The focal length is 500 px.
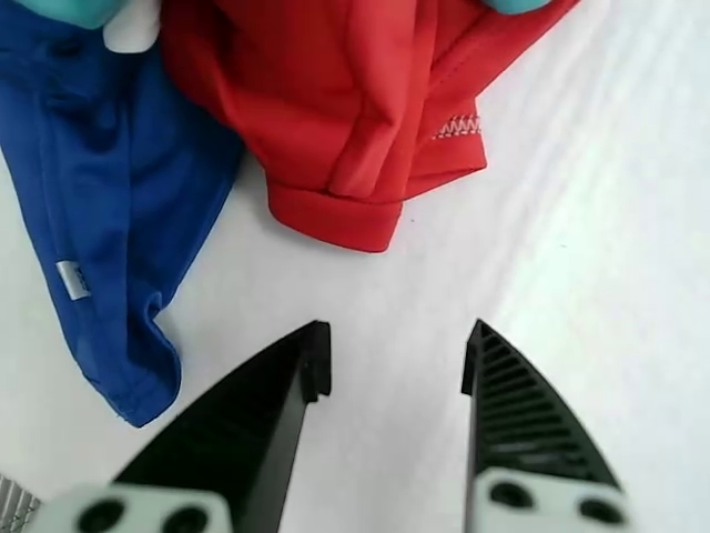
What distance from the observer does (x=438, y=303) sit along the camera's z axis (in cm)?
18.1

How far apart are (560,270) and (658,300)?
0.032m

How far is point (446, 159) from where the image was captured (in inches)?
6.61

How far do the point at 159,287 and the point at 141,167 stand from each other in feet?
0.156

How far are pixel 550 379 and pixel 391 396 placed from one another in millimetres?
57

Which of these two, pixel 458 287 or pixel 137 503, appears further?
pixel 458 287

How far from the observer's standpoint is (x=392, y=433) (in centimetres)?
18.8

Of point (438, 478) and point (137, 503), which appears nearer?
point (137, 503)

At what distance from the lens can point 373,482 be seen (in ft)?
0.626

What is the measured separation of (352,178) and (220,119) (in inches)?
1.84

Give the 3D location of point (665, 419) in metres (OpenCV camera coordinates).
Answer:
(0.103, 0.051, 0.167)

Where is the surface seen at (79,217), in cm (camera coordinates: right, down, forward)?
(-10.0, -1.8, 18.3)

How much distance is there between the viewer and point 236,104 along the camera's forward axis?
15.2cm

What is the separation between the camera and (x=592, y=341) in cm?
17.1

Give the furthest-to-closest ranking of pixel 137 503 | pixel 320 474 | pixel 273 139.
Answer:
pixel 320 474
pixel 273 139
pixel 137 503

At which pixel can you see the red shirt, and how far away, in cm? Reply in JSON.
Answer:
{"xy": [334, 111], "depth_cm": 14.7}

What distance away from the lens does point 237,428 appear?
0.093m

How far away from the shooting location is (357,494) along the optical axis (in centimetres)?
19.3
